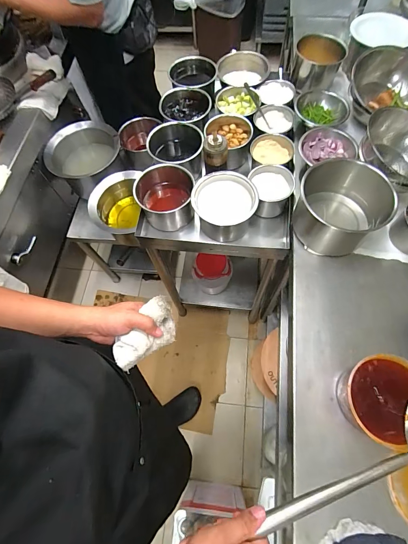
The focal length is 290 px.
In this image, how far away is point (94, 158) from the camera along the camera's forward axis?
1176 mm

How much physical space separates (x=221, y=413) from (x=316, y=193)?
99.1 centimetres

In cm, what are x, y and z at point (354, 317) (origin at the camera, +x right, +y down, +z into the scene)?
(31.9, 9.4, 61.3)

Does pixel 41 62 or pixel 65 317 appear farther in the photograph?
pixel 41 62

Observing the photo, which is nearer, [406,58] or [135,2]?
[406,58]

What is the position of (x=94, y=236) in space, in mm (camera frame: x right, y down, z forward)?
(-406, -133, 1078)

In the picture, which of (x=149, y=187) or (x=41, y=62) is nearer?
(x=149, y=187)

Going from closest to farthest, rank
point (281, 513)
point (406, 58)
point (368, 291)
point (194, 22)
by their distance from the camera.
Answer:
1. point (281, 513)
2. point (368, 291)
3. point (406, 58)
4. point (194, 22)

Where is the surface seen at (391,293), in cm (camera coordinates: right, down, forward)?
(40.8, 4.6, 62.8)

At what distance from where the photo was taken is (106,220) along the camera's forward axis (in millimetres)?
1036

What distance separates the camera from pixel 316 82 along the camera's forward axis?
871 millimetres

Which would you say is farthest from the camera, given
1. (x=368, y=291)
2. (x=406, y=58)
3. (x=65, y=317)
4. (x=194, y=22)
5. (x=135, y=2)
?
(x=194, y=22)

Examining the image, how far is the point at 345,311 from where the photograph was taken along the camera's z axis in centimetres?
62.0

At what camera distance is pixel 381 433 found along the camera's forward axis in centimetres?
47.0

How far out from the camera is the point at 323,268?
2.167ft

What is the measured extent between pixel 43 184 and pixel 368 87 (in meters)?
1.168

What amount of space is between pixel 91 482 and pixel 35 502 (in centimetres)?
5.7

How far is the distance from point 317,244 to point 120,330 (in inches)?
18.33

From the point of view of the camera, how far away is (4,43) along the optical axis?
3.291 ft

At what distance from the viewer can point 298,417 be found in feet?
1.943

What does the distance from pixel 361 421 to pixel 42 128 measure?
1.296 meters

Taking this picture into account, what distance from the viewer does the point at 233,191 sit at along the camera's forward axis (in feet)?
2.296

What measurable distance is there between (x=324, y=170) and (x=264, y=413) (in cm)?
91.5
